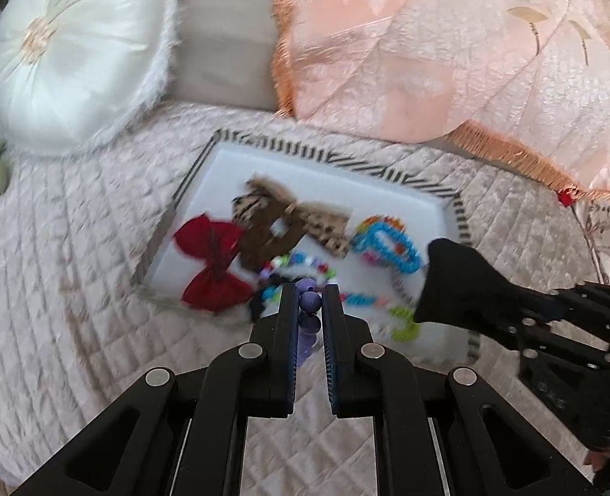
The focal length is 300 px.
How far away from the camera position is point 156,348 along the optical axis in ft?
0.79

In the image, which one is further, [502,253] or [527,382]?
[502,253]

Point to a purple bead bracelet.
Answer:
[310,301]

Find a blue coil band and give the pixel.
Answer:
(389,245)

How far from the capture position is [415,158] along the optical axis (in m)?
0.44

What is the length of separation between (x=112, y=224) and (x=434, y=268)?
0.33m

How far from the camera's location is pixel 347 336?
0.09 m

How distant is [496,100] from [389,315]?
0.37 meters

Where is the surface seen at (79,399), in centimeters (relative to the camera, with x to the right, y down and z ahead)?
(-20.4, 14.3, 19.1)

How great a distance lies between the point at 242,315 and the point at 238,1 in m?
0.43

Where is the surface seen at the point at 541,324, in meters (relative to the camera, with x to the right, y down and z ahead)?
(0.149, 0.052, 0.143)

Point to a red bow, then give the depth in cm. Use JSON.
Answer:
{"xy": [210, 264], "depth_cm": 27.6}

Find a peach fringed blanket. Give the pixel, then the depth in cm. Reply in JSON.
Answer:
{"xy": [457, 26], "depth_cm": 30.8}

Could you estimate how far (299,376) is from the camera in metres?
0.25

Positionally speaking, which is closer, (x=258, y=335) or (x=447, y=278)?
(x=258, y=335)

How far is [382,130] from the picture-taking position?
0.43m

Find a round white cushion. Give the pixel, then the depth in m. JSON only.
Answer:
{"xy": [78, 60], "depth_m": 0.246}

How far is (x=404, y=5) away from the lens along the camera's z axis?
303mm

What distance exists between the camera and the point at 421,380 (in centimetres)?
7.4

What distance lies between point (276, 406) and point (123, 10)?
43.6 centimetres

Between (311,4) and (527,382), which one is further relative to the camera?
(311,4)

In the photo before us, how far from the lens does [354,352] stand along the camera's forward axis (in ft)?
0.28

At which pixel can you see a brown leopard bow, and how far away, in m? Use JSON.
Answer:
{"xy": [321, 224], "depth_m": 0.305}
